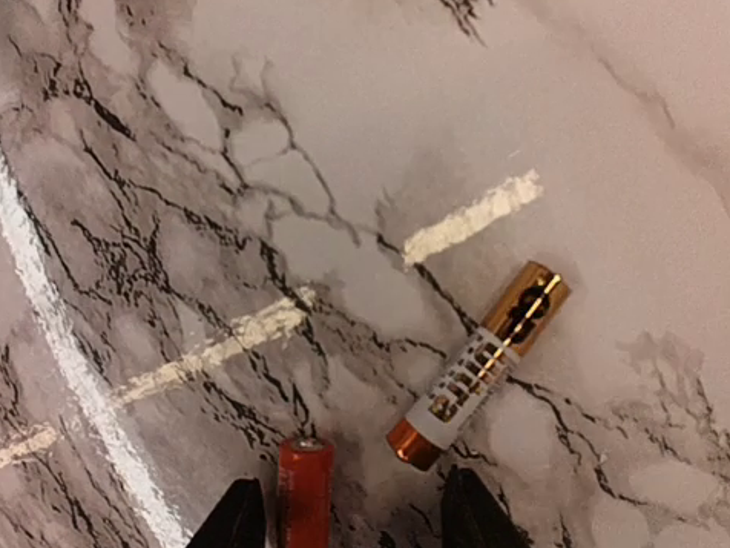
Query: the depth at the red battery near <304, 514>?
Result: 96 millimeters
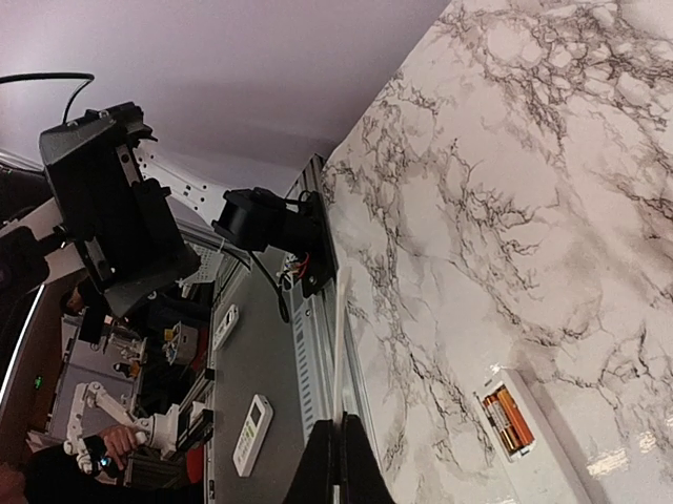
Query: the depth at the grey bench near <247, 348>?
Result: 673 millimeters
